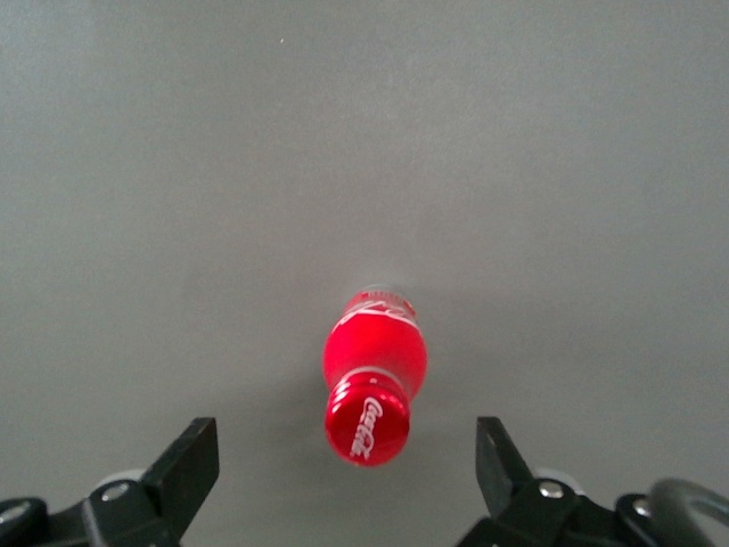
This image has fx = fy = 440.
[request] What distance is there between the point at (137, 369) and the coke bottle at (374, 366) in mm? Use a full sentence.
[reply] The coke bottle at (374, 366) lies at a distance from the point at (137, 369) of about 249 millimetres.
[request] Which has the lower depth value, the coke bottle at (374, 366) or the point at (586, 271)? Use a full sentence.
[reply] Weighing the coke bottle at (374, 366) against the point at (586, 271) for camera distance, the nearer is the coke bottle at (374, 366).
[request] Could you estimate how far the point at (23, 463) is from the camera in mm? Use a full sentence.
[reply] Relative to the camera, the point at (23, 463) sits at a depth of 328 millimetres.
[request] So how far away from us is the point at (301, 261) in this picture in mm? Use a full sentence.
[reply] Along the camera's viewing axis, the point at (301, 261) is 312 millimetres out.
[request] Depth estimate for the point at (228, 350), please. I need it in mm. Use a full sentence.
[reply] Measured from the camera, the point at (228, 350) is 319 millimetres away.
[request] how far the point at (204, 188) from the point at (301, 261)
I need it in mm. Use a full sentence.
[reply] The point at (204, 188) and the point at (301, 261) are 86 millimetres apart.
